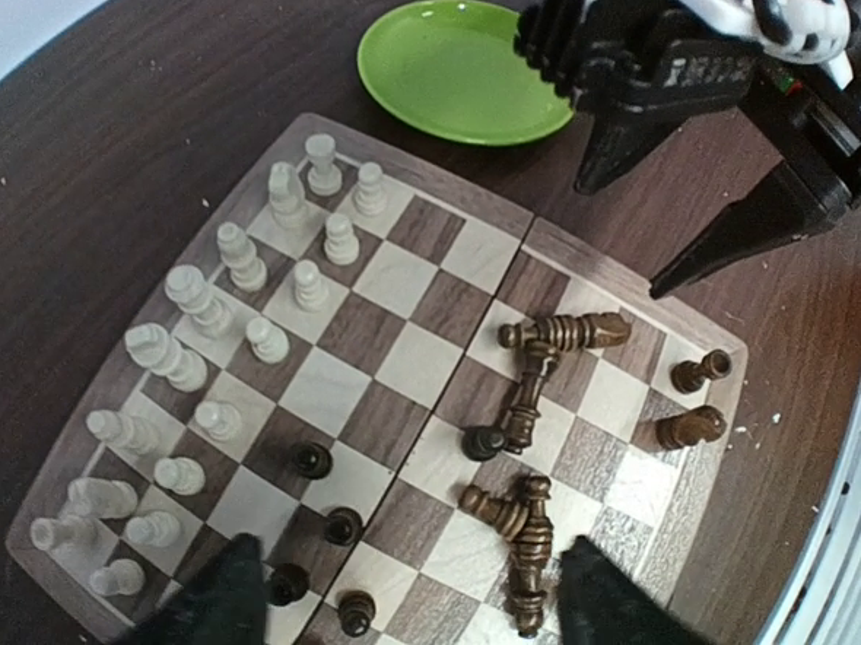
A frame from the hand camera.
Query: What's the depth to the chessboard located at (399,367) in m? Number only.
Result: 0.212
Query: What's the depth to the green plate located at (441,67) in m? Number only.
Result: 0.307
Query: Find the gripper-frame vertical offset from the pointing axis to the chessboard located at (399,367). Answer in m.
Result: down: 0.023
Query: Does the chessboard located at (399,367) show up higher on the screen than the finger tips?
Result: Yes
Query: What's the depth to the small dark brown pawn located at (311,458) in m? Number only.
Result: 0.186
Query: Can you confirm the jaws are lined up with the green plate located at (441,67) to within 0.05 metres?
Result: No
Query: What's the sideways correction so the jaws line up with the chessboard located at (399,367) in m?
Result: left: 0.006
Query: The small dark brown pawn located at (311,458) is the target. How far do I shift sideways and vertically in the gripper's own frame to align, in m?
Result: left: 0.040, then down: 0.044
